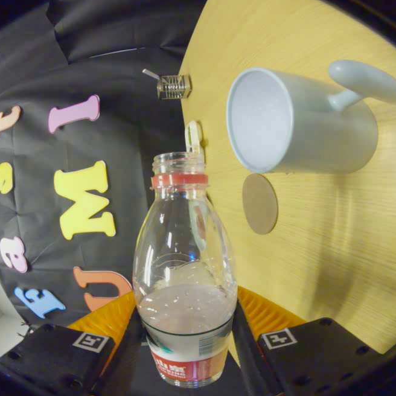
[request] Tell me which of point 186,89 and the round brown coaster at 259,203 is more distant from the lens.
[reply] Point 186,89 is further.
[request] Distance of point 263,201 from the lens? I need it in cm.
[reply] Point 263,201 sits about 25.1 centimeters away.
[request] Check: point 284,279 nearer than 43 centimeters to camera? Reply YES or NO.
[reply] YES.
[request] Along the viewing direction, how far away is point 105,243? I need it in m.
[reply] I'd estimate 0.746 meters.
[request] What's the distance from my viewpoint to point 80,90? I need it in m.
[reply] Looks like 0.653 meters.
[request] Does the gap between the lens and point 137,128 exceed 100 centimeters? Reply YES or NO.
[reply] NO.
